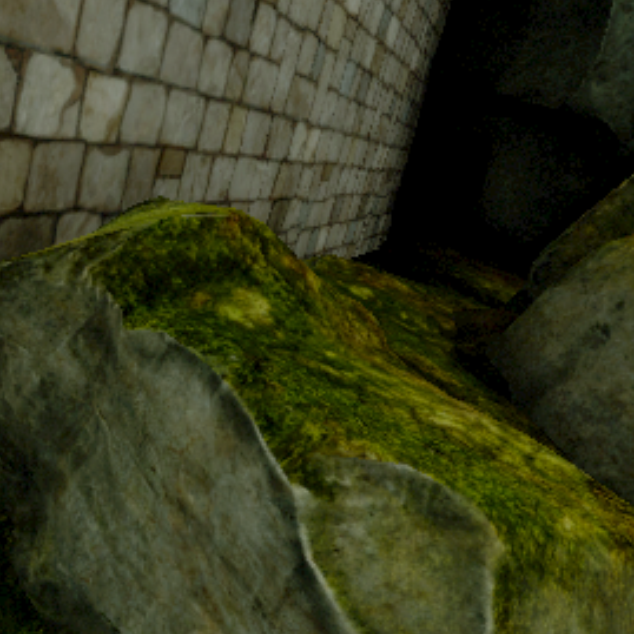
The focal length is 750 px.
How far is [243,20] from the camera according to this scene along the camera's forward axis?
498cm

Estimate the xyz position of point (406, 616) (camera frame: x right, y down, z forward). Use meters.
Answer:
(0.19, 0.66, 1.69)

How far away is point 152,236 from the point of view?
294 centimetres

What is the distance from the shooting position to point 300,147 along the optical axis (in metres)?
7.13

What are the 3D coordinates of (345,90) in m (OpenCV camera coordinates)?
(0.24, -2.34, 7.97)

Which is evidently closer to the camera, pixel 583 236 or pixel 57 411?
pixel 57 411

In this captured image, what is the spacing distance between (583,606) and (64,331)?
1.84 meters

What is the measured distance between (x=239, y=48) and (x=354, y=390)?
11.1ft

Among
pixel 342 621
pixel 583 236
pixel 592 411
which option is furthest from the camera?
pixel 583 236

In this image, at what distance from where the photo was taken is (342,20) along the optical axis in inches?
278

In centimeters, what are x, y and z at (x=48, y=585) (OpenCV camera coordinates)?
(-91, 90, 242)

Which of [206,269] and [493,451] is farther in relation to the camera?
[206,269]

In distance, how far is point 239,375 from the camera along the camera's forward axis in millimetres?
2055

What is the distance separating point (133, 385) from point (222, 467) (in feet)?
1.86

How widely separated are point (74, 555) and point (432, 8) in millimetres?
10192

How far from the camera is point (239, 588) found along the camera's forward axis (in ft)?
6.09

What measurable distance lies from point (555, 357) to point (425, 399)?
2.16 m

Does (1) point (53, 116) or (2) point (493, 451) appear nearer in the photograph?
(2) point (493, 451)

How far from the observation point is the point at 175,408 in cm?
217

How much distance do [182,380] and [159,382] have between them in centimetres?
12

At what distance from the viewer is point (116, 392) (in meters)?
2.44

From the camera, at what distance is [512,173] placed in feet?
38.0

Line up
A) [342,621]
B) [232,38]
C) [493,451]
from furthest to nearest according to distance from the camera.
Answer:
[232,38], [493,451], [342,621]
